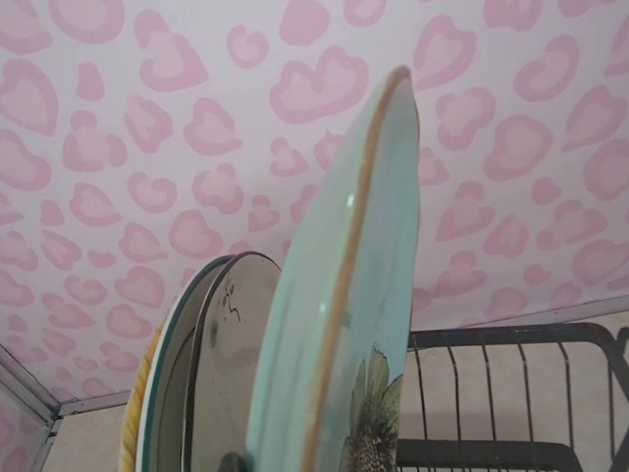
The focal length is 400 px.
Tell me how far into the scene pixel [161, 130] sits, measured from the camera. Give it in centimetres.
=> 43.5 centimetres
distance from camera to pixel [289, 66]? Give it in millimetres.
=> 413 millimetres
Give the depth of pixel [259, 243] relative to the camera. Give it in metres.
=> 0.528 metres
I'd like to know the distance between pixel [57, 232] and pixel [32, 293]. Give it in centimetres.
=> 12.5 centimetres
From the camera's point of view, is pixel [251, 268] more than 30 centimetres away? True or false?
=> false
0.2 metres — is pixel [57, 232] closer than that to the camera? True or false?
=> false
